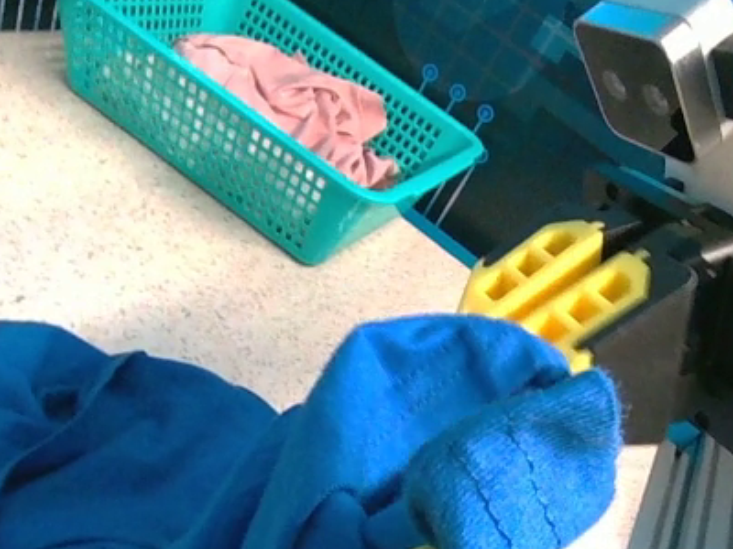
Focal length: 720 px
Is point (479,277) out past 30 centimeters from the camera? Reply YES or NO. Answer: NO.
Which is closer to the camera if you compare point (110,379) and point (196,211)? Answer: point (110,379)
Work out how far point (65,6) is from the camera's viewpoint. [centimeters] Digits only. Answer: 61.7
